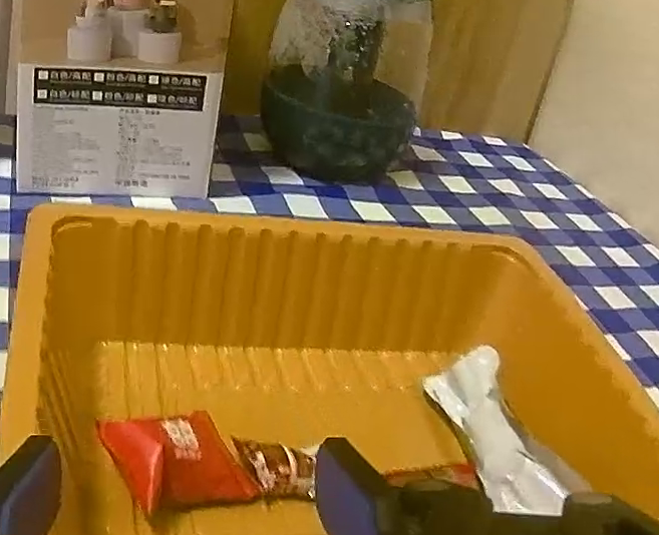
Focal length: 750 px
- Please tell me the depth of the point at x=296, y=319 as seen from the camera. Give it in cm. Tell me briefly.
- Approximately 38.5 centimeters.
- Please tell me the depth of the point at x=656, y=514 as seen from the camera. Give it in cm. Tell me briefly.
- Approximately 28.3 centimeters.
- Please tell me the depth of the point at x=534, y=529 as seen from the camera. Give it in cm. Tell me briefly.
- Approximately 9.5 centimeters.
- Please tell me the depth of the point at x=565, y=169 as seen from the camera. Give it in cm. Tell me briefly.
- Approximately 75.6 centimeters.
